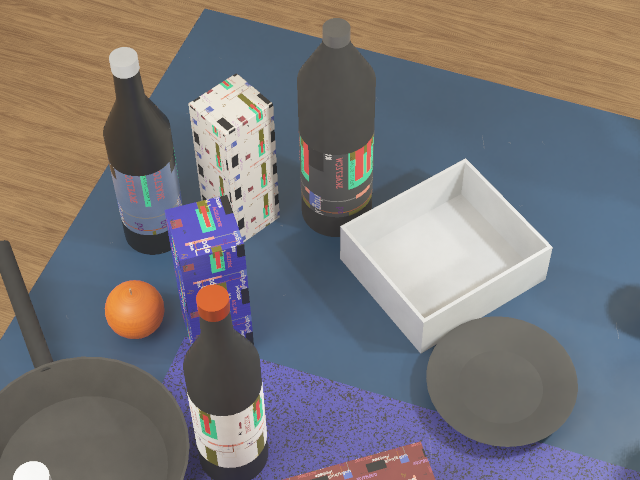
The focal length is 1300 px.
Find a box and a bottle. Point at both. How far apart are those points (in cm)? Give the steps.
Box: at (237, 152), depth ≈ 146.8 cm
Bottle: at (336, 131), depth ≈ 144.7 cm
Offset across the image ≈ 11.4 cm
Depth offset = 146.8 - 144.7 = 2.1 cm
Straight-line distance = sqrt(offset across the image^2 + depth offset^2) = sqrt(11.4^2 + 2.1^2) = 11.6 cm
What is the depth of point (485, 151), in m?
1.68
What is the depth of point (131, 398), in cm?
145.5
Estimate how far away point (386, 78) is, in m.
1.76
